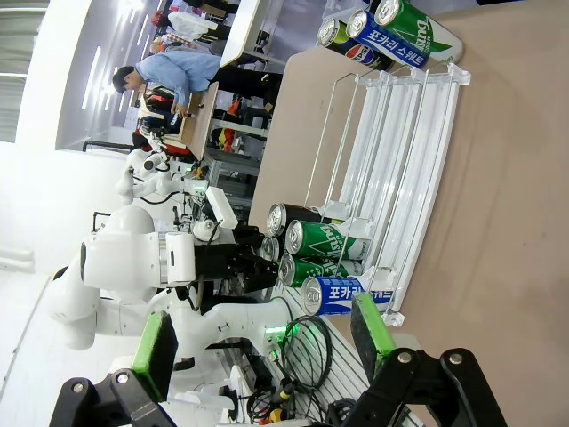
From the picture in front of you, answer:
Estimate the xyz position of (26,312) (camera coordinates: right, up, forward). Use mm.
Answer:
(-3128, -1106, 2867)

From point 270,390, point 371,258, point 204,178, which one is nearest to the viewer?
point 371,258

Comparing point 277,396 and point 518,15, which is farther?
point 277,396

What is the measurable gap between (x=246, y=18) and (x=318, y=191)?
1599 millimetres

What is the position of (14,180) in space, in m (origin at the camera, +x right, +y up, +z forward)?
(-3.631, 0.549, 3.196)

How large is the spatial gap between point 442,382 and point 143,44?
7.46 meters

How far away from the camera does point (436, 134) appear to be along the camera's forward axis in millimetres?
418

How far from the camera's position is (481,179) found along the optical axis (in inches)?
13.92

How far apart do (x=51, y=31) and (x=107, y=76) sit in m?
2.29

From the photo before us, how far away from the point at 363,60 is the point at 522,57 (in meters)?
0.28

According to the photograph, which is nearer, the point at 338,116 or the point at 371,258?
the point at 371,258

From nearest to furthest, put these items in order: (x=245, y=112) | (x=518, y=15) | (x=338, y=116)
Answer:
(x=518, y=15) < (x=338, y=116) < (x=245, y=112)

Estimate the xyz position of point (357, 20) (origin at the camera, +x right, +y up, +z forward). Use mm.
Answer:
(108, 298, 405)

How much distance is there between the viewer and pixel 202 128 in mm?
2410

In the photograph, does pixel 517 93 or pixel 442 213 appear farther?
pixel 442 213

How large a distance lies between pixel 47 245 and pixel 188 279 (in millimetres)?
4540

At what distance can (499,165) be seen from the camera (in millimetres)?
331

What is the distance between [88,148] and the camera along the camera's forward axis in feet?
13.29

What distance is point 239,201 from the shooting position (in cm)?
283.1

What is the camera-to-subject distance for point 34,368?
2211mm

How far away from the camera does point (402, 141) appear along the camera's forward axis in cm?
48.0

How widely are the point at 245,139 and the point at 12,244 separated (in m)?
3.75

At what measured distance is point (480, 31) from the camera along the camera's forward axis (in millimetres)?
347
